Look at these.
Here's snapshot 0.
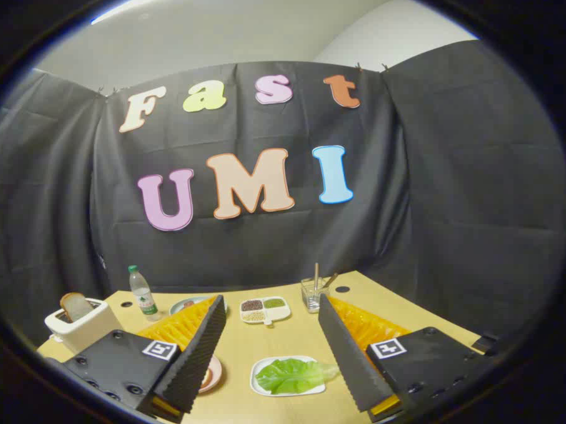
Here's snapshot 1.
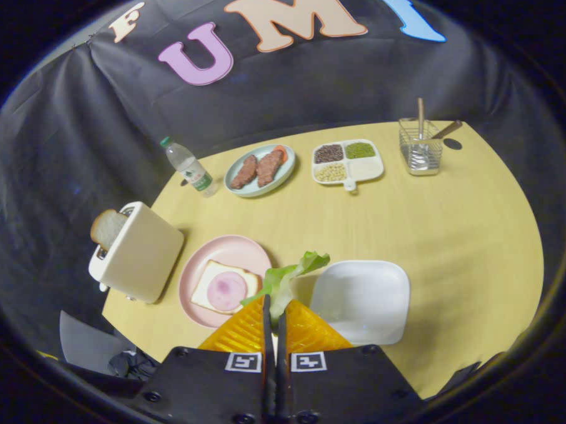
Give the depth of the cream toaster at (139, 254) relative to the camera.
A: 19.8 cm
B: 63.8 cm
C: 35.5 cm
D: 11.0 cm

C

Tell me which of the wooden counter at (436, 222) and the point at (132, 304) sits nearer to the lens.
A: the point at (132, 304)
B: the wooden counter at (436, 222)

B

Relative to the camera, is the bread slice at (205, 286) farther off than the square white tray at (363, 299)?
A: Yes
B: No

A

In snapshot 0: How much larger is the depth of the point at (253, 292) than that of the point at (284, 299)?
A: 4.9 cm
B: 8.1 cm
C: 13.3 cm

C

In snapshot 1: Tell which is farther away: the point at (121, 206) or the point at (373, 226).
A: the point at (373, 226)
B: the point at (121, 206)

B

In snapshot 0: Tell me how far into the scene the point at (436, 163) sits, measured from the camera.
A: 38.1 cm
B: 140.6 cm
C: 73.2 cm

C

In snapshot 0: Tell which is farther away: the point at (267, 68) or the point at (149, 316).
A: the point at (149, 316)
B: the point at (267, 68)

B

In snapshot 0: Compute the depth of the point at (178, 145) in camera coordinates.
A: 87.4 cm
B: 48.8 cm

A

